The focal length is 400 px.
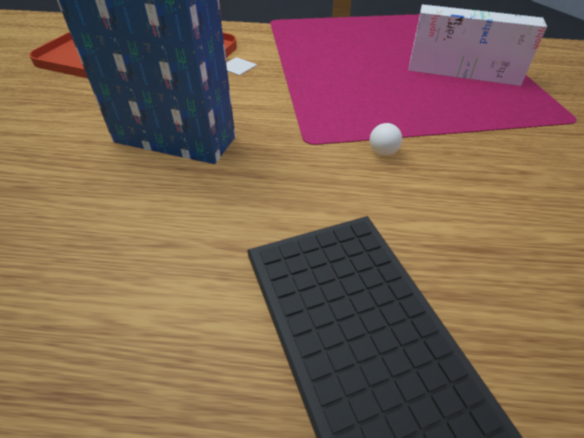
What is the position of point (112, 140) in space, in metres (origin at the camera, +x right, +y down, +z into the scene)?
(-0.230, -0.101, 0.519)

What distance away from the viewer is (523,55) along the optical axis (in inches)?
23.49

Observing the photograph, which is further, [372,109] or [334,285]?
[372,109]

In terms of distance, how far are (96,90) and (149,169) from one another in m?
0.105

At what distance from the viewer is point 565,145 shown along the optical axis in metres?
0.520

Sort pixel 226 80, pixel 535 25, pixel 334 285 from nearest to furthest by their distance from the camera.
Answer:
pixel 334 285 → pixel 226 80 → pixel 535 25

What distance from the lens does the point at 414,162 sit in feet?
1.623

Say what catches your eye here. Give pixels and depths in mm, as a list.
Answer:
- tile (239, 66): 670 mm
- box (475, 44): 606 mm
- ball (386, 139): 474 mm

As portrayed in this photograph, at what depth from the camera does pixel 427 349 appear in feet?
1.009

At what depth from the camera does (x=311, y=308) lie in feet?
1.095

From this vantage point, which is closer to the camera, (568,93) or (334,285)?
(334,285)

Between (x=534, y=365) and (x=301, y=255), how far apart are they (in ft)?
0.695

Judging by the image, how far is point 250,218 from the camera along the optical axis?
0.427 metres

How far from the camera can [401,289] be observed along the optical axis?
34.3 cm

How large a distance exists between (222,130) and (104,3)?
0.560 feet

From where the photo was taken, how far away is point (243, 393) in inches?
11.82

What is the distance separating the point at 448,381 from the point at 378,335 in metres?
0.059

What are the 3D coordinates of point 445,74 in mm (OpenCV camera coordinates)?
(254, -239, 650)
